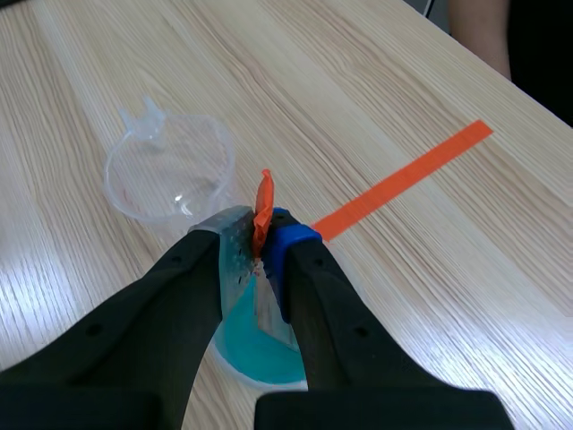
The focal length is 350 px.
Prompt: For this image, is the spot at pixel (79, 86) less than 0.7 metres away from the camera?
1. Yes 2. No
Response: 1

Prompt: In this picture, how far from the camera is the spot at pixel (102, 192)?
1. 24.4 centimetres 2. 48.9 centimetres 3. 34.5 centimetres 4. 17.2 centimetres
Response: 3

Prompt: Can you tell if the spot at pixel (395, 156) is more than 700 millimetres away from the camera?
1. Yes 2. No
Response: 2

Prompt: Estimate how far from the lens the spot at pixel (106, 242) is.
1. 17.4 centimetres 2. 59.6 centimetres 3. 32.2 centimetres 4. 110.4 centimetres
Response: 3

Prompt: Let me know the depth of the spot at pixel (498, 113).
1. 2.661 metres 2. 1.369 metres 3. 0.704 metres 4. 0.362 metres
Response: 4

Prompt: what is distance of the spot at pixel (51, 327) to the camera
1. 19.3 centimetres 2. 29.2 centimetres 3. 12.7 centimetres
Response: 2

